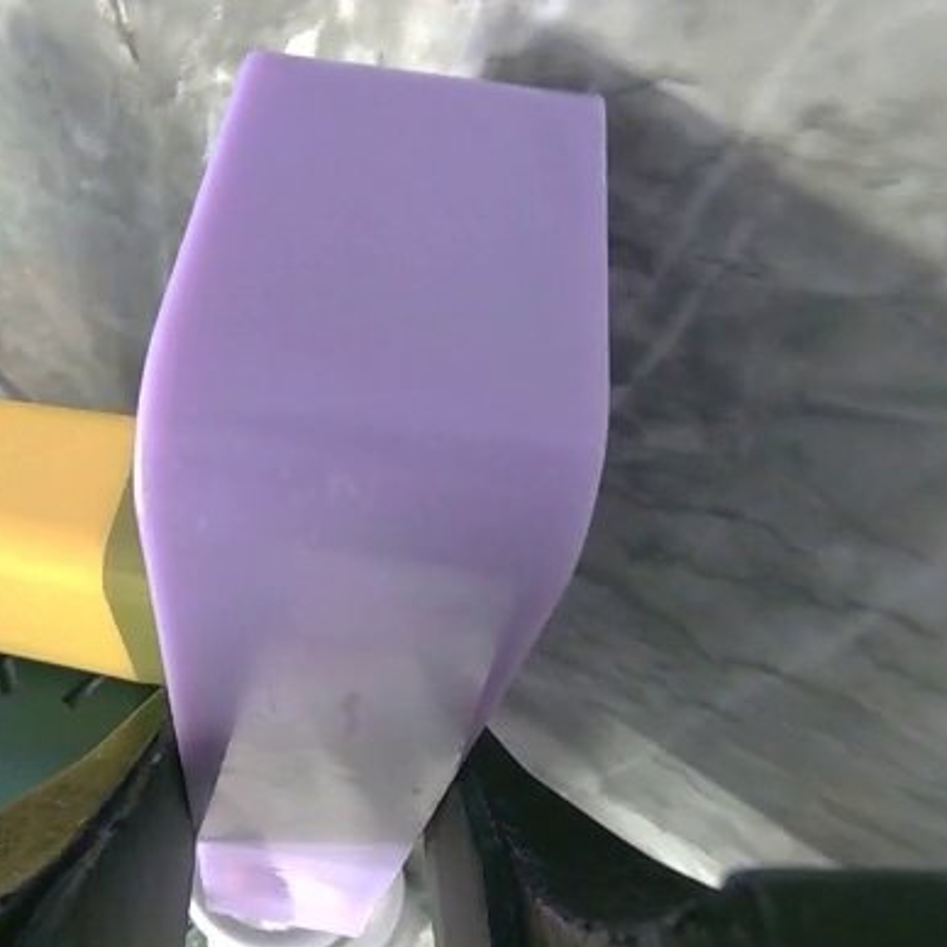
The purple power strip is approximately thirty-two millimetres in width.
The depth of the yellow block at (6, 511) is one hundred thirty-three millimetres.
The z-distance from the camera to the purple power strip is sixty-six millimetres.
